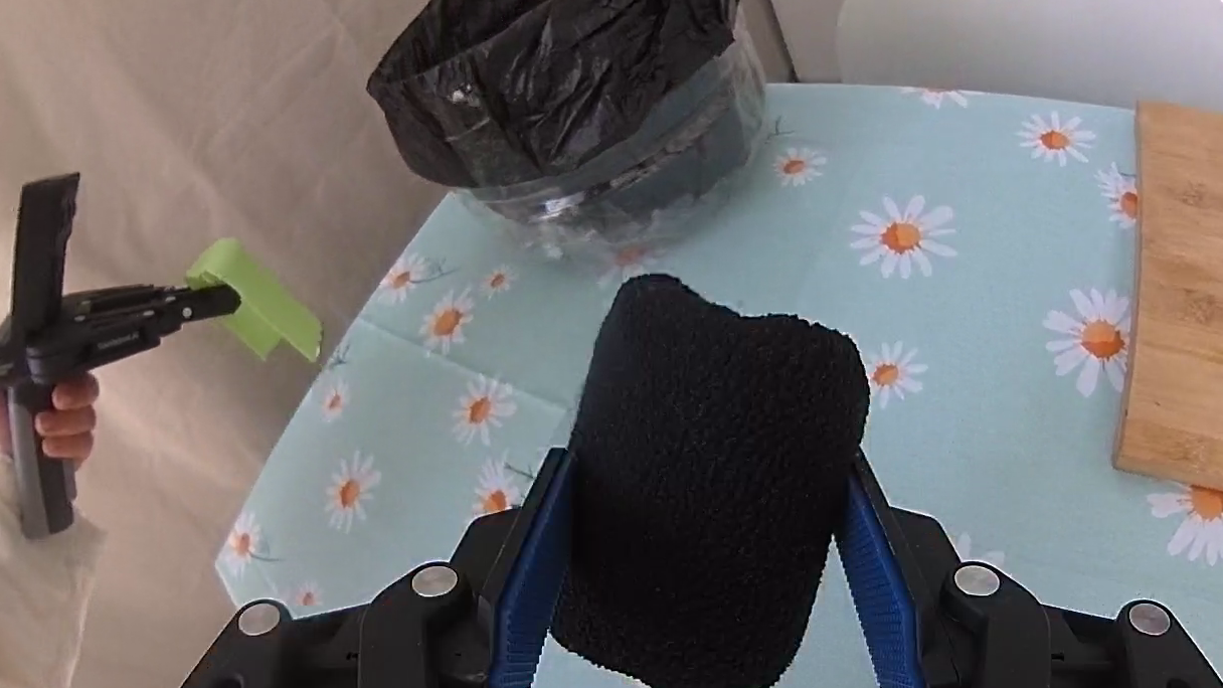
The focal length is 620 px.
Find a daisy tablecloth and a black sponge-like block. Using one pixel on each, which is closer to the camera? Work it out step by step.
Daisy tablecloth: at (981, 345), depth ≈ 29.0 cm
Black sponge-like block: at (719, 466), depth ≈ 9.6 cm
Compare the depths: 9.6 < 29.0
Answer: black sponge-like block
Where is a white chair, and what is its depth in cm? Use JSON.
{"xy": [1051, 13], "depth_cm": 41.4}
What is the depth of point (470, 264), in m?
0.50
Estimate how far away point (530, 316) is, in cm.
42.9
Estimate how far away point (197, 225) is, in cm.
51.9
